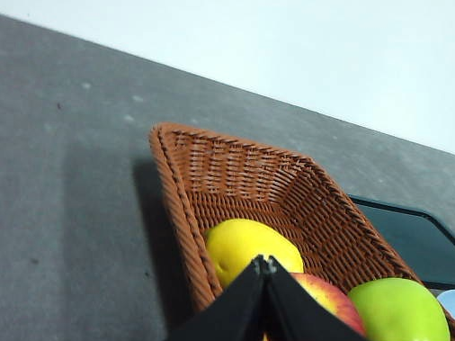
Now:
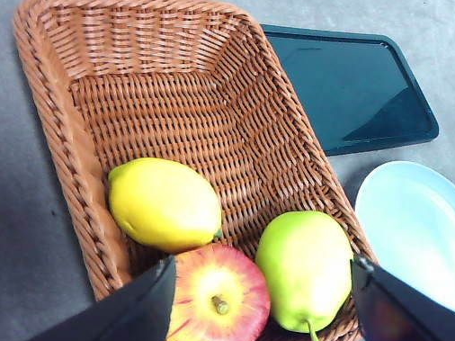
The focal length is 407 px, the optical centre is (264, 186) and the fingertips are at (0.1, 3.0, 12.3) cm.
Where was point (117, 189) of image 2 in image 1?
[214, 236]
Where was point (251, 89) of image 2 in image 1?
[317, 210]
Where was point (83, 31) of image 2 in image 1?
[189, 155]
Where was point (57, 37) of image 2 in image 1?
[172, 153]
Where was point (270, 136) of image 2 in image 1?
[337, 242]
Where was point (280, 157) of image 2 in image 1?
[349, 258]
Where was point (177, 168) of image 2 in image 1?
[267, 229]
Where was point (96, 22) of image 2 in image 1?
[200, 149]
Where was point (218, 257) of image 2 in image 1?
[310, 279]
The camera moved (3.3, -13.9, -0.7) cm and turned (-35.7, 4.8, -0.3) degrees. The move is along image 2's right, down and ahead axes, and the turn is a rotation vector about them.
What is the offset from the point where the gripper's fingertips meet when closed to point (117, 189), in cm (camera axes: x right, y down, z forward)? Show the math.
Match in image 1: (214, 236)
Lens distortion: small
With the camera's turn undone = (214, 236) rotated by (35.7, -4.8, 0.3) degrees = (169, -39)
Parallax in y = -39 - 189 = -228 px
Pixels from centre = -39 - 186 = -225 px
Depth = (focal length * move down - pixels from centre * move ahead) / parallax = (407 * (-13.9) - (-225) * (-0.7)) / (-228) = (-5657.3 - 157.5) / (-228) = -5814.8 / (-228) = 25.5 cm
Right of the camera = (x - centre x) * depth / focal length = (117 - 264) * 25.5 / 407 = -9.2 cm
Down from the camera = (y - centre y) * depth / focal length = (189 - 186) * 25.5 / 407 = 0.2 cm
From the fingertips = (right, down, depth) - fingertips = (-9.2, 0.2, 25.5) - (0.1, 3.0, 12.3) = (-9.3, -2.8, 13.2) cm
Is that point where the fingertips would close? no
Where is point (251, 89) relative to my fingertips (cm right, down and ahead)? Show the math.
Match in image 1: (317, 210)
Lens distortion: small
With the camera's turn undone = (317, 210) rotated by (35.7, -4.8, 0.3) degrees = (288, -70)
Parallax in y = -70 - 89 = -159 px
Pixels from centre = -70 - 186 = -256 px
Depth = (focal length * move down - pixels from centre * move ahead) / parallax = (407 * (-13.9) - (-256) * (-0.7)) / (-159) = (-5657.3 - 179.2) / (-159) = -5836.5 / (-159) = 36.7 cm
Right of the camera = (x - centre x) * depth / focal length = (251 - 264) * 36.7 / 407 = -1.2 cm
Down from the camera = (y - centre y) * depth / focal length = (89 - 186) * 36.7 / 407 = -8.7 cm
From the fingertips = (right, down, depth) - fingertips = (-1.2, -8.7, 36.7) - (0.1, 3.0, 12.3) = (-1.3, -11.7, 24.4) cm
Is that point where the fingertips would close? no
